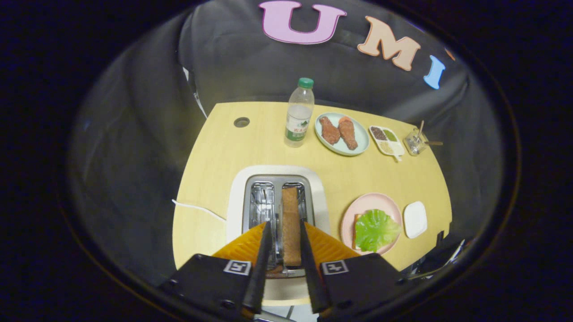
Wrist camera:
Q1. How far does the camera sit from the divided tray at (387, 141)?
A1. approximately 50.8 centimeters

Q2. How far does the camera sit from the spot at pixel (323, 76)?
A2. approximately 54.4 centimeters

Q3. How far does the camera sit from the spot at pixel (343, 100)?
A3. approximately 67.1 centimeters

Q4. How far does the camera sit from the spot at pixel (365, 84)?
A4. approximately 55.8 centimeters

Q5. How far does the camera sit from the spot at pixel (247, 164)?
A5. approximately 39.4 centimeters

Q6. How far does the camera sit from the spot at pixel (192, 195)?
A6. approximately 32.3 centimeters

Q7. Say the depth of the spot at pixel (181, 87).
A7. approximately 45.4 centimeters

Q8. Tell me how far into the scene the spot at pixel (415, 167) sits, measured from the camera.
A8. approximately 47.6 centimeters

